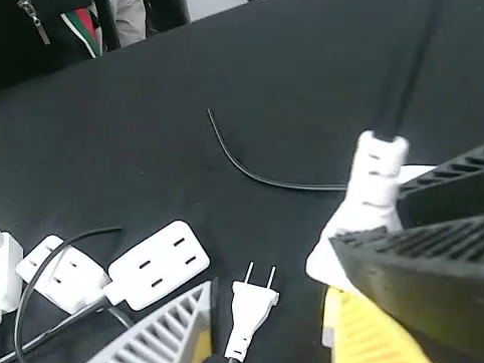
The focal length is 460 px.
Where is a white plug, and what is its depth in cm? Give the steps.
Location: (253, 301)
Edges: (231, 310), (268, 314)
Span in pixels = sqrt((268 - 231)^2 + (314 - 310)^2) = 37 px
Real span ≈ 1.9 cm
Depth = focal length * real span / span in pixels = 460 * 1.9 / 37 = 23.6 cm
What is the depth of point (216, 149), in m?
0.329
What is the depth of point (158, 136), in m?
0.347
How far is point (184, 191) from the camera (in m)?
0.308
